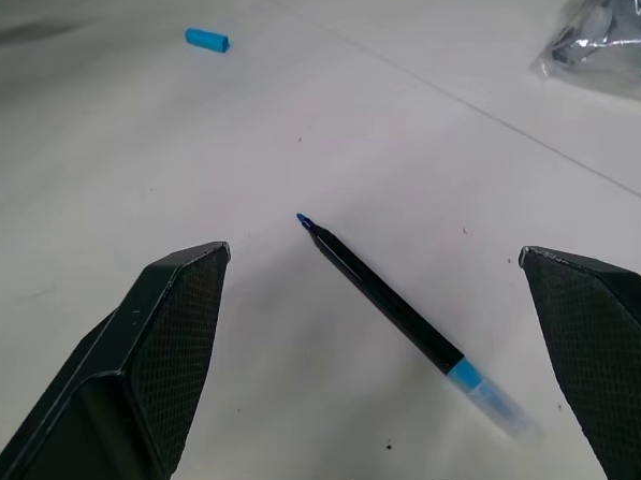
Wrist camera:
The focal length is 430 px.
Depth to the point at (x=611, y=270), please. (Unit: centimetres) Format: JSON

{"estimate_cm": 7.8}

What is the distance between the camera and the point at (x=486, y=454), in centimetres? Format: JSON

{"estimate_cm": 16.2}

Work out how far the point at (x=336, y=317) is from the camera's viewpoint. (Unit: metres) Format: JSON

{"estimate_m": 0.194}

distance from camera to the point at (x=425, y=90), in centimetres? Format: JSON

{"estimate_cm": 32.2}

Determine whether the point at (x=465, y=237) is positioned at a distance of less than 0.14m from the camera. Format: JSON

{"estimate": false}

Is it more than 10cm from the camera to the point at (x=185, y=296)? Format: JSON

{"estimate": false}

